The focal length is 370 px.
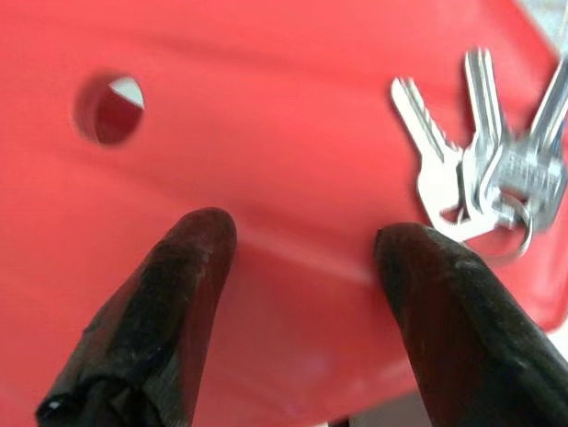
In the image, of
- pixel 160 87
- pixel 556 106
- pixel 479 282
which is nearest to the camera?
pixel 479 282

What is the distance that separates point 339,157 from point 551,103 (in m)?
0.060

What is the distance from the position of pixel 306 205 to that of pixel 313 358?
0.042m

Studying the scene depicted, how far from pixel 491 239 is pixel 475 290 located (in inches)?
1.85

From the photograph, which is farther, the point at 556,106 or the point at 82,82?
the point at 82,82

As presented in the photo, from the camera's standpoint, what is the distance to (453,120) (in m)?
0.105

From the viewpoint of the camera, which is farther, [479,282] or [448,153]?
[448,153]

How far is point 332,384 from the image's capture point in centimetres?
10.1

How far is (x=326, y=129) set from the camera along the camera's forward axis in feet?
0.354

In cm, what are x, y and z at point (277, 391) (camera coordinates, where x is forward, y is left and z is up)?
(10.2, 0.2, -4.9)

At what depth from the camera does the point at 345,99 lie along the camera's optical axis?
0.108m

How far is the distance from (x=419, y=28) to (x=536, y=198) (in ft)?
0.190

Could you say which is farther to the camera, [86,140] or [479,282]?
[86,140]

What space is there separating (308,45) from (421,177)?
0.051 metres

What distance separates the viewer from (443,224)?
0.103 meters

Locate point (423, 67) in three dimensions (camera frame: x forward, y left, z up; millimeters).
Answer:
(107, -40, 42)

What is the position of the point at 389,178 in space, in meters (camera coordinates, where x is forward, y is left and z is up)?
(0.104, -0.030, 0.010)

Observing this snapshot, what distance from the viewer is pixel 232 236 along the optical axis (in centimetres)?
9.4

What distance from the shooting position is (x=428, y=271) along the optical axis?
2.85 inches

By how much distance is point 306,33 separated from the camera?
0.110 metres

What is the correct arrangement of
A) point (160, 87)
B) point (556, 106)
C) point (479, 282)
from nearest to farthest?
1. point (479, 282)
2. point (556, 106)
3. point (160, 87)

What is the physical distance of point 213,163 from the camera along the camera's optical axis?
115 mm
